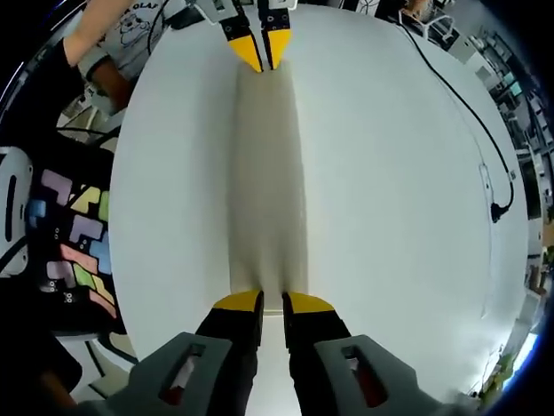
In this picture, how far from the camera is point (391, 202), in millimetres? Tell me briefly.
Point (391, 202) is at a depth of 159 mm.
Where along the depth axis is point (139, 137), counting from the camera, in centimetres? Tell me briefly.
Point (139, 137) appears at a camera distance of 16.7 cm.
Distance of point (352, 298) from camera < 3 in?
nope
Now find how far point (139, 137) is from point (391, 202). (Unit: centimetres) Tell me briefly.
The distance from point (391, 202) to point (139, 137) is 28.8 cm.
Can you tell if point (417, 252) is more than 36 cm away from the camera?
nope
